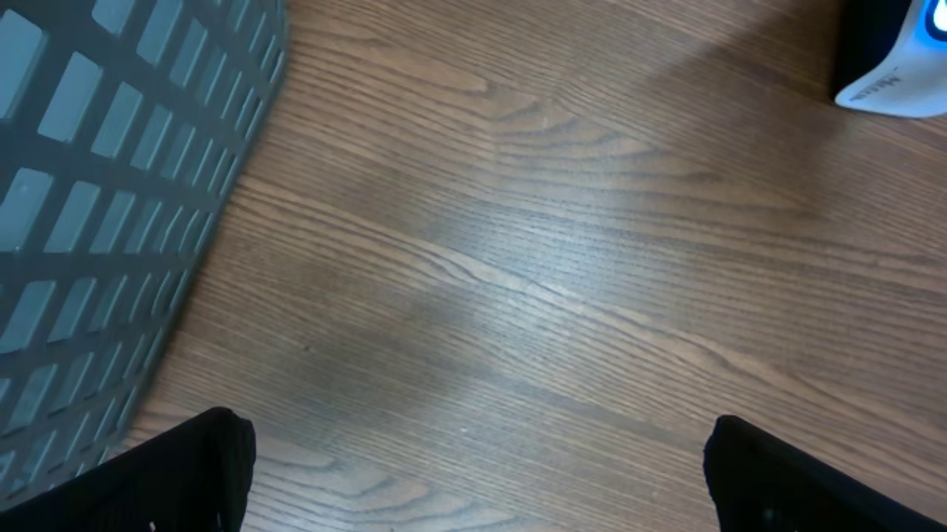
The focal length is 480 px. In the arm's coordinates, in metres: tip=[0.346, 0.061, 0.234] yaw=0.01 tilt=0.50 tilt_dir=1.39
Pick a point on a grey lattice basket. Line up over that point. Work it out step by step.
Grey lattice basket: pixel (142, 79)
Where the gripper would land: (438, 327)
Error right in the image ≈ -0.110 m
Error up in the image ≈ 0.102 m
Image right, in the arm's axes = (cos(yaw), sin(yaw)) = (cos(0.01), sin(0.01)) = (1.000, 0.010)
Image up, in the arm's axes = (-sin(yaw), cos(yaw)) = (-0.010, 1.000)
Move = error right × image right + error up × image up = -0.110 × (1.000, 0.010) + 0.102 × (-0.010, 1.000) = (-0.111, 0.101) m
Target = tip + move = (0.346, 0.061) + (-0.111, 0.101) = (0.235, 0.162) m
Length of the move = √((-0.111)² + 0.101²) = 0.150 m
Already lined up (within 0.02 m)? 0.150 ≥ 0.02, so no
